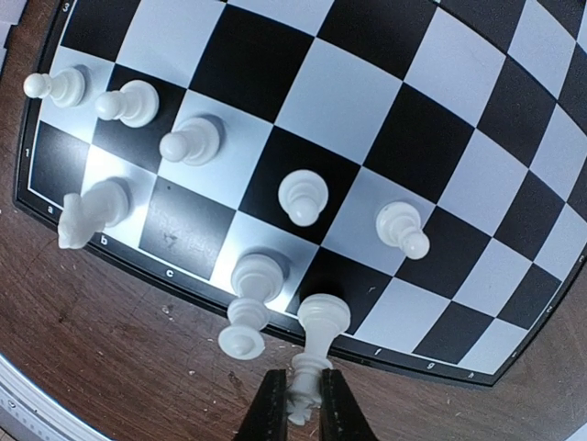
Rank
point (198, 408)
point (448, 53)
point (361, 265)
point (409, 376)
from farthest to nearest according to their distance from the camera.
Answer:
point (198, 408) → point (409, 376) → point (361, 265) → point (448, 53)

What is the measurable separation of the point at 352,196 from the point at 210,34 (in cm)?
7.2

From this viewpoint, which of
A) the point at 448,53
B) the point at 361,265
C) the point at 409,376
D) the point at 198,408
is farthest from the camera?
the point at 198,408

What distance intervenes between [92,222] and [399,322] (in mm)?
123

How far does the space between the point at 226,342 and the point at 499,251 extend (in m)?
0.110

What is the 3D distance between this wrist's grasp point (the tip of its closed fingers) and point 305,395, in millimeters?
11

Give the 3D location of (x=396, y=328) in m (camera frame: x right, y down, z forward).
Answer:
(0.042, 0.047, 0.123)

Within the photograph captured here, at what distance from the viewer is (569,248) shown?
0.112m

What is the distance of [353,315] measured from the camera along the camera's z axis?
0.120 metres

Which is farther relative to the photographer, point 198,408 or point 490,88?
point 198,408

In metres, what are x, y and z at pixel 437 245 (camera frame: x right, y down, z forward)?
(0.053, 0.010, 0.110)

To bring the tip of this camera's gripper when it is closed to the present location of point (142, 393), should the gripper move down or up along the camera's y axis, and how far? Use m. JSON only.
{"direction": "down", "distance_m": 0.061}

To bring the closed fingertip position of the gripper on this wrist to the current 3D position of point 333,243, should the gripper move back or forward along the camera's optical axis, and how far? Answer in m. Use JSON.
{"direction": "forward", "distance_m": 0.017}

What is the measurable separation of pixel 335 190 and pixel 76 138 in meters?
0.100

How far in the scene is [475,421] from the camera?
0.586ft

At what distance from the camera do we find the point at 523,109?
0.302 feet

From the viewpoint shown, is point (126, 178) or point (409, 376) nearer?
point (126, 178)

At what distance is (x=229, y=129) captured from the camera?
97mm

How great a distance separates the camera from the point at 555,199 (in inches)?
4.08

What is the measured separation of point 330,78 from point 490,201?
0.075m

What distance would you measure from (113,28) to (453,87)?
0.122 meters

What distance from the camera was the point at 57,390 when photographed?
174mm

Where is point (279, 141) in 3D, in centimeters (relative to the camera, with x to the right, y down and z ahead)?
(-0.6, -2.5, 9.8)

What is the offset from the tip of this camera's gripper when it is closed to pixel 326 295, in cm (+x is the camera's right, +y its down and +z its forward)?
(0.9, -2.6, 2.0)

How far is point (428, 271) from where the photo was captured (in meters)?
0.114

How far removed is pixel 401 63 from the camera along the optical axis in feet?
0.292

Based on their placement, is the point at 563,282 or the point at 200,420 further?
the point at 200,420
